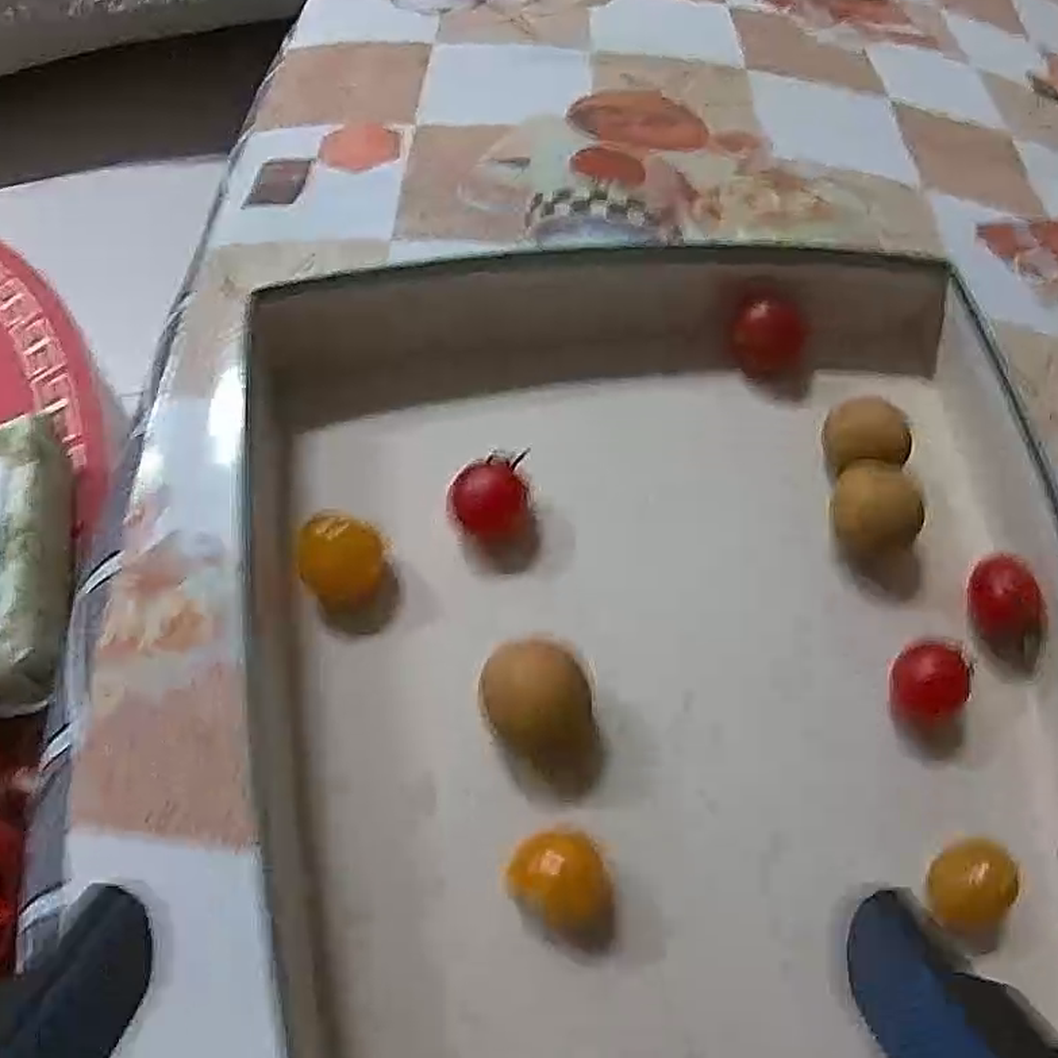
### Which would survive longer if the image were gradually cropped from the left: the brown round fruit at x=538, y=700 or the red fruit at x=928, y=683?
the red fruit

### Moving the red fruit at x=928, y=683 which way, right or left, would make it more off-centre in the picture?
right

